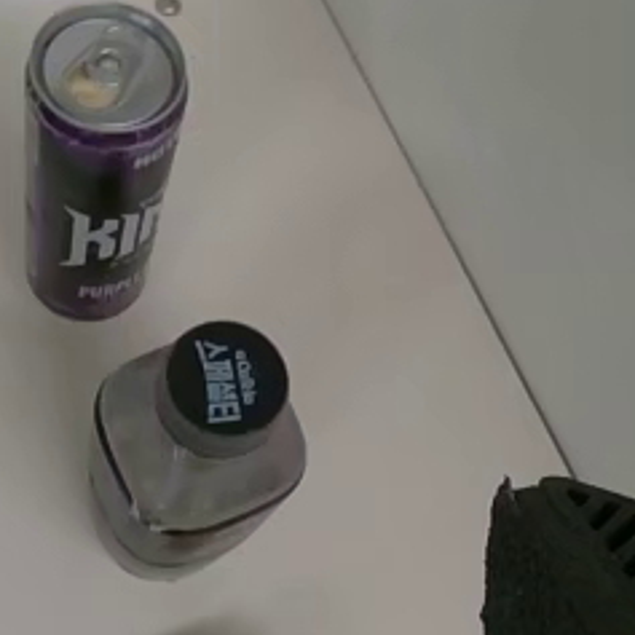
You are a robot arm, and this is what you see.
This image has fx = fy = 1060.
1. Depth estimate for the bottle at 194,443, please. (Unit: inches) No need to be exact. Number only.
13
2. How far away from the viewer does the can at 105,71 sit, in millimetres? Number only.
364
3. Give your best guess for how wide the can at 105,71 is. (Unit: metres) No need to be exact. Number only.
0.05
